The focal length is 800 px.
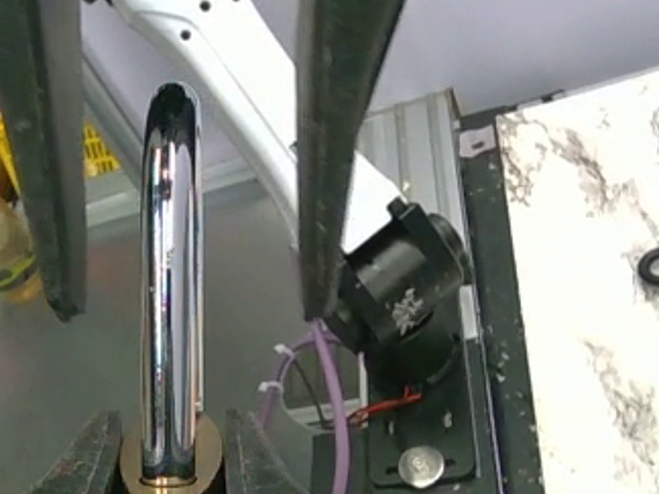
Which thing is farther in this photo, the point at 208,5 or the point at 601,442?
the point at 601,442

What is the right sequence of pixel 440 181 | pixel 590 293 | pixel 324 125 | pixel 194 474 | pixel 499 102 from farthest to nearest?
pixel 499 102 > pixel 440 181 > pixel 590 293 > pixel 324 125 > pixel 194 474

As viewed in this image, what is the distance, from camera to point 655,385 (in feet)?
1.701

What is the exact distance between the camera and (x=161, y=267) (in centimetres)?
11.9

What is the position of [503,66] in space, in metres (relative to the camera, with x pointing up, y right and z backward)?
(0.159, 0.151, -0.754)

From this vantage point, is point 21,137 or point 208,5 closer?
point 21,137

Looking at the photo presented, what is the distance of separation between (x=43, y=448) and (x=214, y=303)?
197 mm

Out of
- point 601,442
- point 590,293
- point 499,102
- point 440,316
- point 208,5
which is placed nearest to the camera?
point 208,5

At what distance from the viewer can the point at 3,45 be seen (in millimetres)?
122

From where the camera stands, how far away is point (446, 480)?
1.695 ft

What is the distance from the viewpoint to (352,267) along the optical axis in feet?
1.541

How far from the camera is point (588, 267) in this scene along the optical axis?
594 mm

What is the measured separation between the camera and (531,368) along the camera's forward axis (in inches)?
21.83

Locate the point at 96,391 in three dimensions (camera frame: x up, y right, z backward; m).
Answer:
(-0.128, -0.206, -0.681)

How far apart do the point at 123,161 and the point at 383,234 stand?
1.294 feet

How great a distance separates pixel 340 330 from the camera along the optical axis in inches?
19.89

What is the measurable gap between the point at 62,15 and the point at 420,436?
17.56 inches

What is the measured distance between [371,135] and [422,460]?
0.350m

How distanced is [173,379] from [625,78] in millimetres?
670

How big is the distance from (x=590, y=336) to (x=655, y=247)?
0.083 m

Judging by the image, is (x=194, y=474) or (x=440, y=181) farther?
(x=440, y=181)

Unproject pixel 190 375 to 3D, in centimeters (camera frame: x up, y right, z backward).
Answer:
(-1.9, -2.0, -11.5)

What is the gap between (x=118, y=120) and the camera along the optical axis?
2.482 feet
